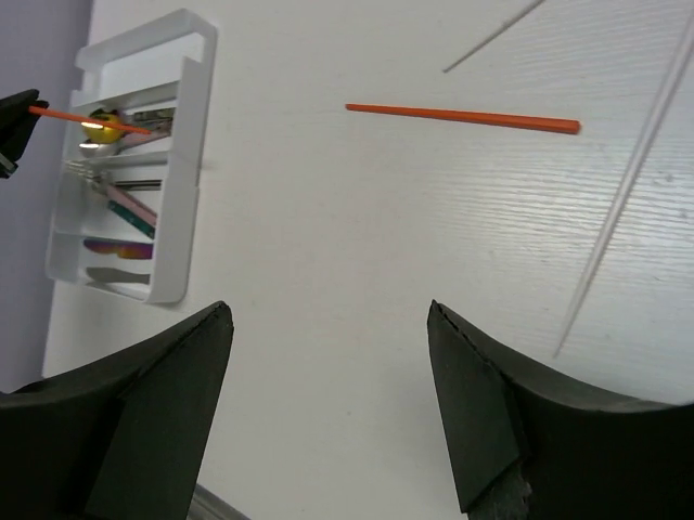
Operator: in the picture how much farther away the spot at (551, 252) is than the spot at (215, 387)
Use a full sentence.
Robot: Along the optical axis, the spot at (551, 252) is offset behind the spot at (215, 387) by 0.141 m.
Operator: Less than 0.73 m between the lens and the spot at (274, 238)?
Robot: yes
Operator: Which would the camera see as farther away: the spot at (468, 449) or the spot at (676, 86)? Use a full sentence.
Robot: Between the spot at (676, 86) and the spot at (468, 449), the one that lies farther from the camera is the spot at (676, 86).
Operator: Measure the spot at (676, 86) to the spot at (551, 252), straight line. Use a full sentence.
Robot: The distance separating the spot at (676, 86) and the spot at (551, 252) is roughly 0.116 m.
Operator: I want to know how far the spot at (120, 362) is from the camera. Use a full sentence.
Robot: The spot at (120, 362) has a depth from the camera of 0.090 m.
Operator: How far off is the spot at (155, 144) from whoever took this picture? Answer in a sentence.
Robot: The distance between the camera and the spot at (155, 144) comes out to 0.533 m.
